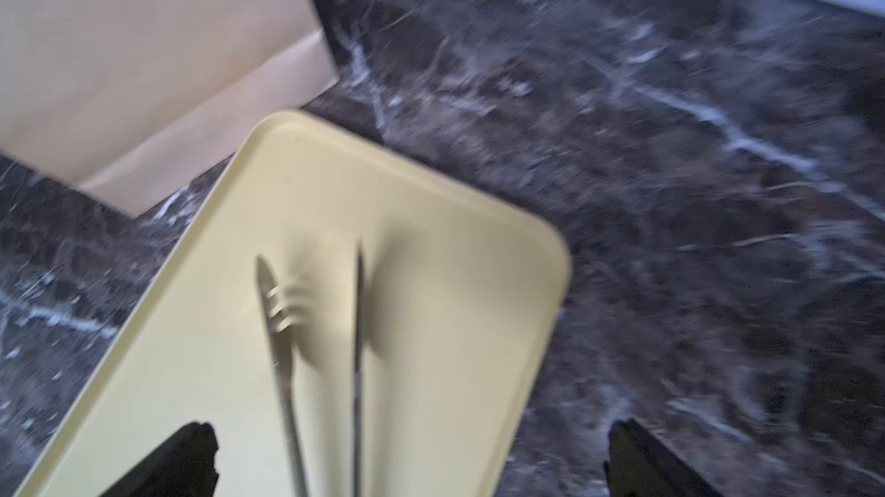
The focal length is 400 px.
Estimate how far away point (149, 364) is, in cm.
28.5
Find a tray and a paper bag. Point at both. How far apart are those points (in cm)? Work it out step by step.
Tray: at (467, 263), depth ≈ 29.1 cm
Paper bag: at (78, 5), depth ≈ 20.4 cm
Difference across the image ≈ 25.3 cm
Depth difference = 29.1 − 20.4 = 8.7 cm
Straight-line distance = √(difference across the image² + depth difference²) = √(25.3² + 8.7²) = 26.8 cm
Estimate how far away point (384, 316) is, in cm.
28.3
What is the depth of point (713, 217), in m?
0.290
